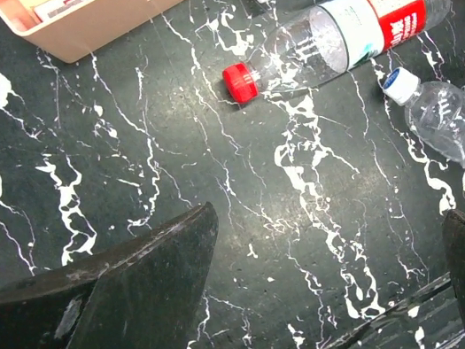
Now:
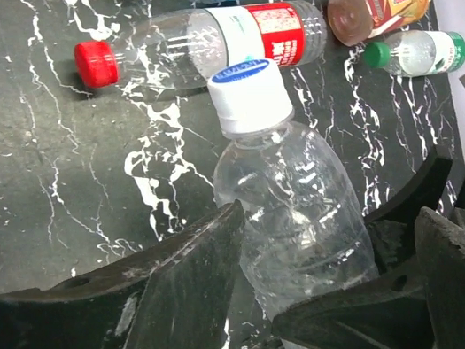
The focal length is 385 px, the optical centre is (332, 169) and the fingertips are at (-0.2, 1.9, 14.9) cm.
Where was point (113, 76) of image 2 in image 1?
[254, 91]
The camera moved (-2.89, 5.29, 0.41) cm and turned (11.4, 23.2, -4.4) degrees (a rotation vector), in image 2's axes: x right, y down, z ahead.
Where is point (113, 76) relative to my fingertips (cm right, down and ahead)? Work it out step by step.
In image 1: (254, 91)
Lens distortion: small
Without the rotation = (254, 91) rotated by (-11.4, -23.2, 4.4) degrees = (75, 149)
Shift in y = 149 - 76 = 73 px
Pixels from centre = 149 - 169 = -20 px
Depth = (focal length * move down - pixels from centre * move ahead) / shift = (385 * 5.29 - (-20) * 0.41) / 73 = (2036.65 - (-8.2)) / 73 = 2044.85 / 73 = 28.0 cm
Right of the camera: about -16.1 cm
Down from the camera: about -6.9 cm
Offset = (right, down, depth) - fingertips = (-16.1, -6.9, 28.0) - (-0.2, 1.9, 14.9) = (-15.9, -8.8, 13.1) cm
Is that point where the fingertips would close? no
